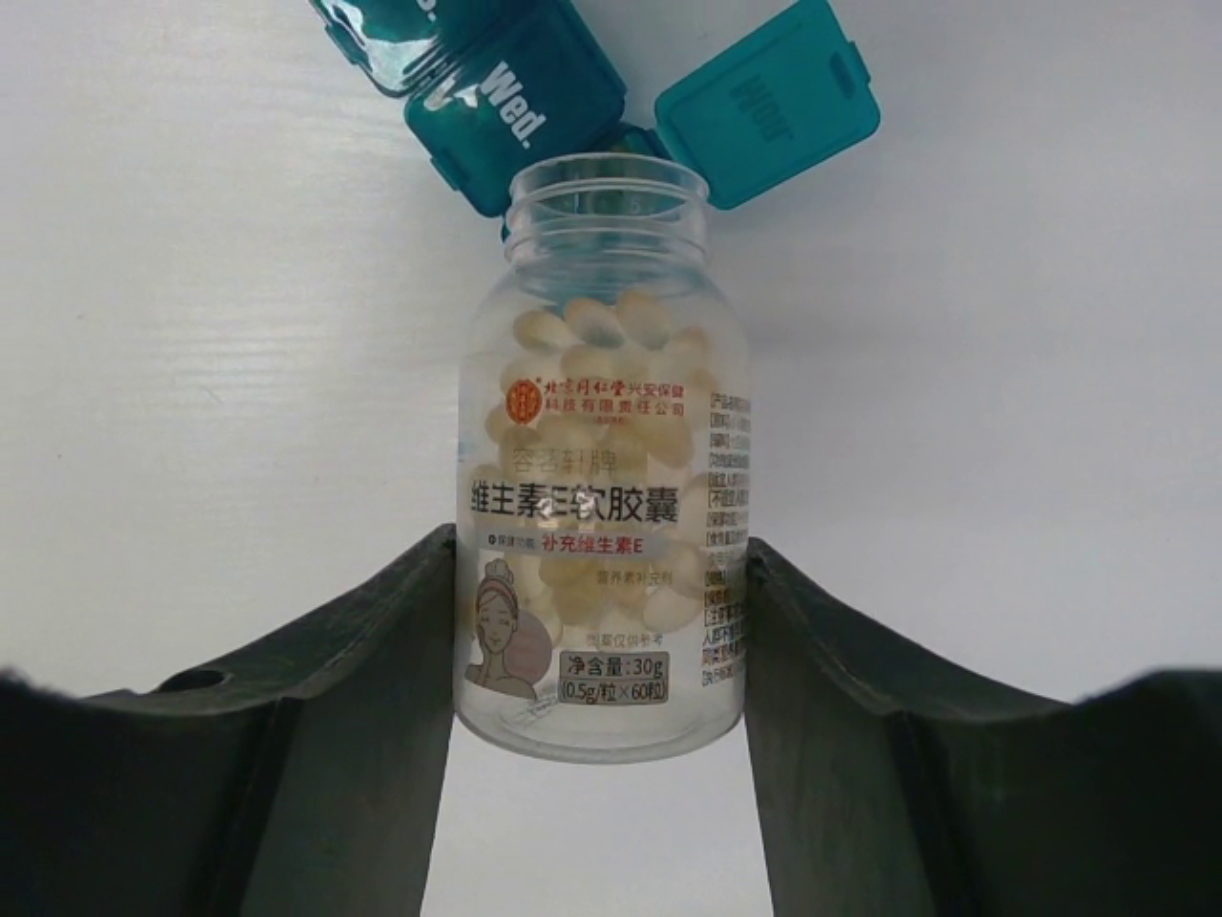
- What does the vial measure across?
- I'd estimate 2 in.
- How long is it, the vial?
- That's around 4 in.
